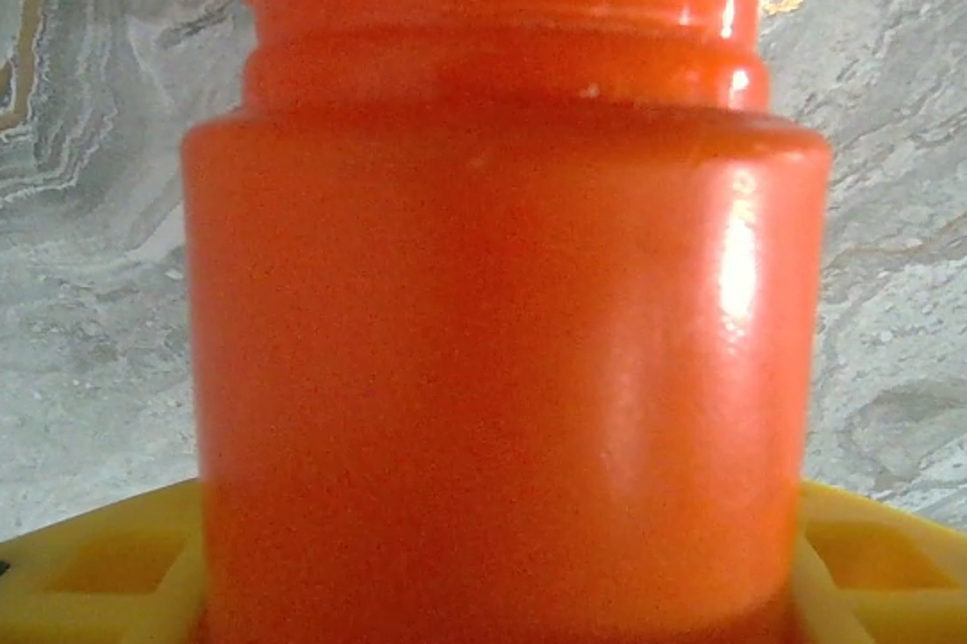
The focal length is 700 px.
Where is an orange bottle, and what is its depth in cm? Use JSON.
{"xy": [505, 211], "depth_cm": 5.0}
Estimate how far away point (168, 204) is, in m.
0.118
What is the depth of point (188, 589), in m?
0.063
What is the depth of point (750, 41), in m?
0.063
